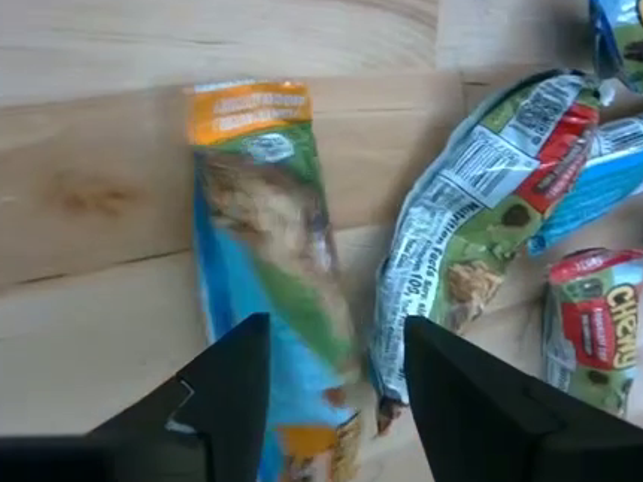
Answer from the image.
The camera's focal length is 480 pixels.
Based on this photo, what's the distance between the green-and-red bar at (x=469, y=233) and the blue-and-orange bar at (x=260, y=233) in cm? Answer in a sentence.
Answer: From the green-and-red bar at (x=469, y=233) to the blue-and-orange bar at (x=260, y=233) it is 6.9 centimetres.
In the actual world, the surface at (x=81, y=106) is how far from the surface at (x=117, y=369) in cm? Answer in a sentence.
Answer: The distance from the surface at (x=81, y=106) to the surface at (x=117, y=369) is 6.7 centimetres.
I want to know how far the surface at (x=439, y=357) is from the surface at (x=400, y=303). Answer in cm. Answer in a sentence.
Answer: The Euclidean distance from the surface at (x=439, y=357) to the surface at (x=400, y=303) measures 5.6 centimetres.
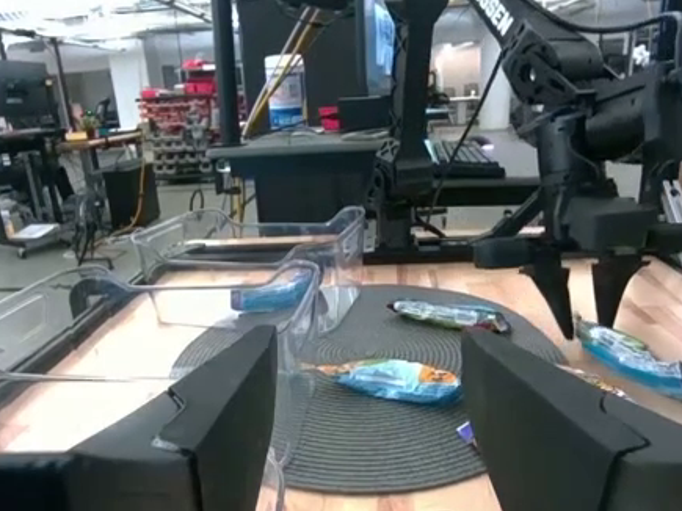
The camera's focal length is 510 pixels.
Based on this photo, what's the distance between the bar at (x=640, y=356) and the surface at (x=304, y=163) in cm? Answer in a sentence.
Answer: From the bar at (x=640, y=356) to the surface at (x=304, y=163) it is 78.0 centimetres.
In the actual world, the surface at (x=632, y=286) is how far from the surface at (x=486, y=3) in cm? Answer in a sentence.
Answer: The distance from the surface at (x=632, y=286) to the surface at (x=486, y=3) is 41.3 centimetres.
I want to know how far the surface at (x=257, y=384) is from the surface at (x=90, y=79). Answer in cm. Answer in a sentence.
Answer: The Euclidean distance from the surface at (x=257, y=384) to the surface at (x=90, y=79) measures 518.1 centimetres.
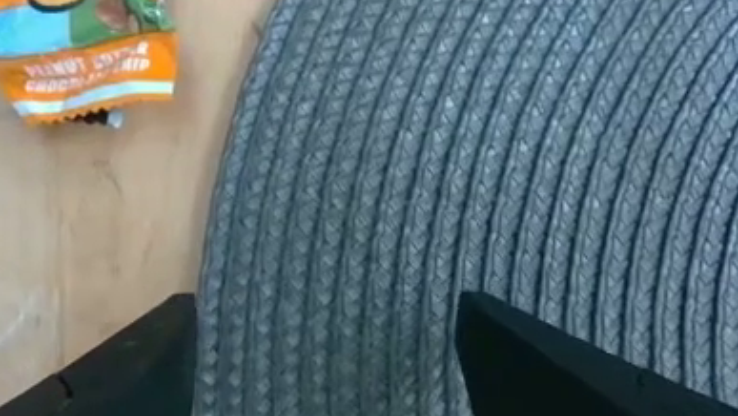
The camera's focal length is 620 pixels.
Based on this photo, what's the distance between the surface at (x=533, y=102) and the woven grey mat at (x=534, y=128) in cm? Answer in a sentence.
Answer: From the surface at (x=533, y=102) to the woven grey mat at (x=534, y=128) it is 0.5 centimetres.
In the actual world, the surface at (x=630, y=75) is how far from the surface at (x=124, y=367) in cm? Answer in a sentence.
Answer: The distance from the surface at (x=630, y=75) to the surface at (x=124, y=367) is 10.8 centimetres.
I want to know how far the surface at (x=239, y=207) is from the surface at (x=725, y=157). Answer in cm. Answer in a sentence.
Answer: The Euclidean distance from the surface at (x=239, y=207) to the surface at (x=725, y=157) measures 9.3 centimetres.
